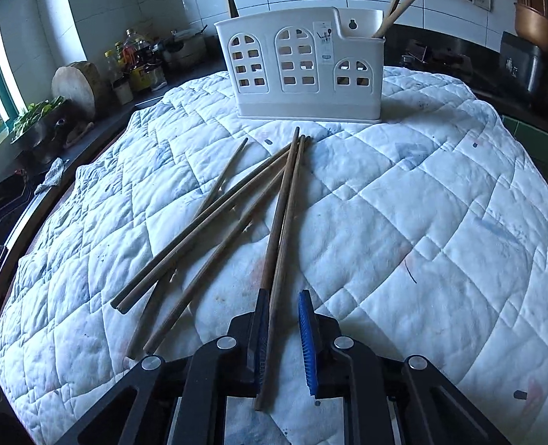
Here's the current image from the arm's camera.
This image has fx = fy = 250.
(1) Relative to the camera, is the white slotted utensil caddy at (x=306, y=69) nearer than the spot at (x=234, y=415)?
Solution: no
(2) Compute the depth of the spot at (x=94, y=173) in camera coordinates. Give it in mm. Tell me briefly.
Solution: Seen from the camera, the spot at (x=94, y=173) lies at a depth of 310 mm.
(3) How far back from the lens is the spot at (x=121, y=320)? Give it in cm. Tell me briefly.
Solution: The range from the camera to the spot at (x=121, y=320) is 14.5 cm.
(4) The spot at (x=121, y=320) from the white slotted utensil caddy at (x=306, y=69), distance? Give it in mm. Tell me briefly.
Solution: From the spot at (x=121, y=320) to the white slotted utensil caddy at (x=306, y=69) it is 299 mm.
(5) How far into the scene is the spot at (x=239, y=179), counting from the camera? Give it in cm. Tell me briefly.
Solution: Along the camera's viewing axis, the spot at (x=239, y=179) is 22.3 cm out.
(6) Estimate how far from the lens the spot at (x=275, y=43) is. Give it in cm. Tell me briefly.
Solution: From the lens, the spot at (x=275, y=43) is about 21.8 cm away.
